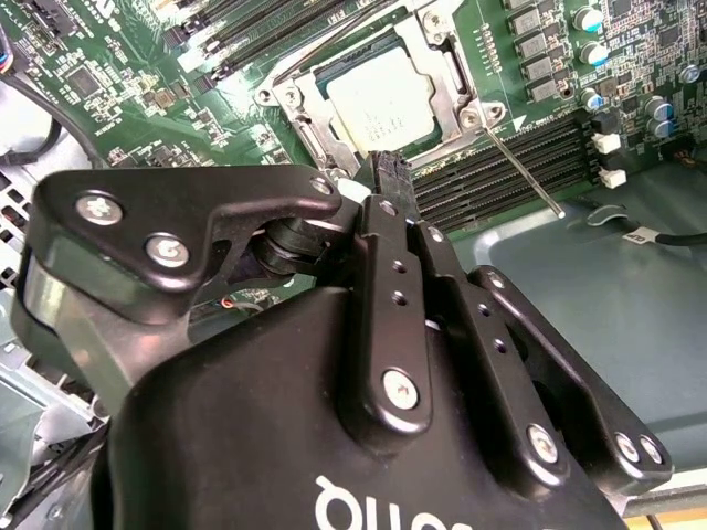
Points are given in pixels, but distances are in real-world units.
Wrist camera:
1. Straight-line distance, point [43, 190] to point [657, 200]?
24.0 cm
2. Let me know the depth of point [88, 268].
6.7 cm
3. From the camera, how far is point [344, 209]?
13.0 cm
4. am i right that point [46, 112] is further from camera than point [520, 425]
Yes
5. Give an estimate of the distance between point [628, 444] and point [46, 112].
25.7 cm
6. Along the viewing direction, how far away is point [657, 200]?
20.7 cm
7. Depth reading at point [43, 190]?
6.9 cm
